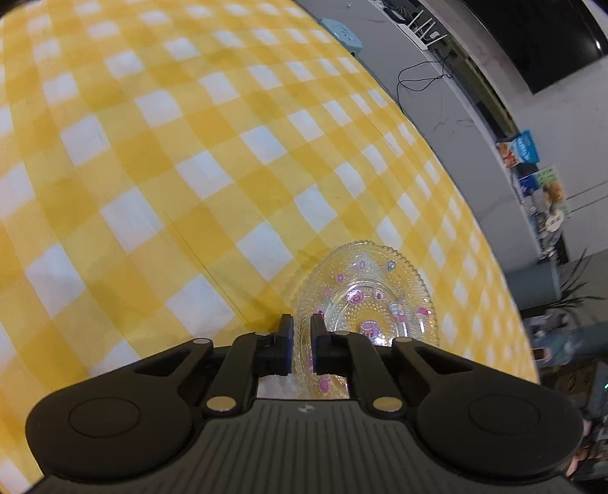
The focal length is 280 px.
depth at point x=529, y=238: 1.260 metres
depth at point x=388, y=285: 0.197 metres
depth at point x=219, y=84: 0.192 metres
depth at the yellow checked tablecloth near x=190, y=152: 0.164 metres
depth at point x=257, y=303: 0.162 metres
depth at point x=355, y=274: 0.193 metres
